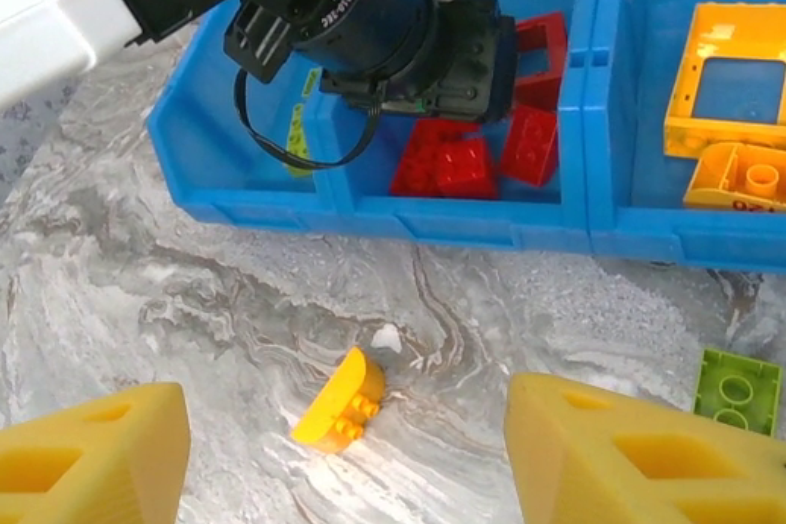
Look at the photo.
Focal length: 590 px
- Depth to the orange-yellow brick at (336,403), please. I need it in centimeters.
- 34.1 centimeters.
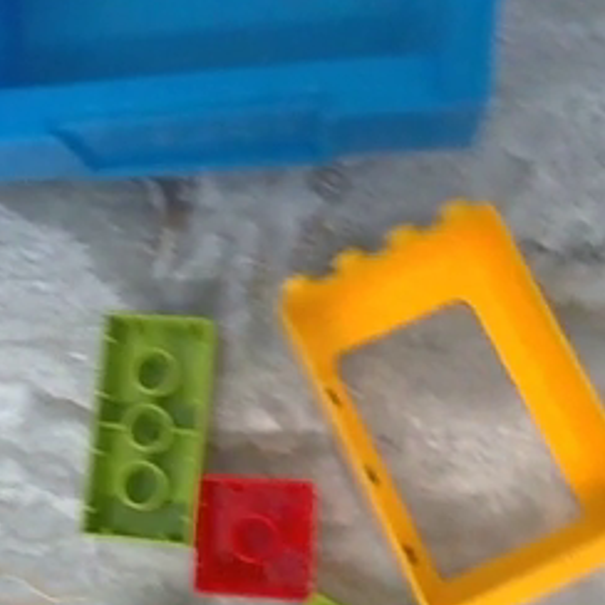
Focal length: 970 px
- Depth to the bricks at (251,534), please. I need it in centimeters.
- 26.2 centimeters.
